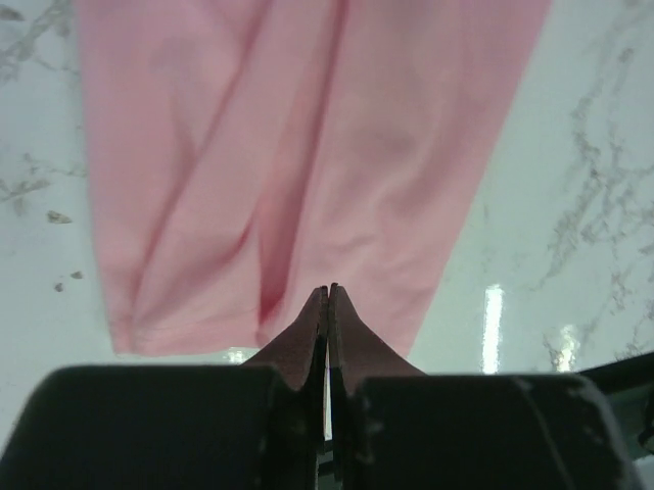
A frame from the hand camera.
Which of these two is further from the camera: pixel (x=400, y=282), pixel (x=233, y=57)? Pixel (x=400, y=282)
Can you estimate how far pixel (x=34, y=61) is from pixel (x=279, y=262) in millimetres? ~148 mm
Which sits further from the lens, pixel (x=34, y=61) or pixel (x=279, y=262)? Pixel (x=279, y=262)
Say the depth of pixel (x=162, y=46). Report lengths in millimetres. ~179 mm
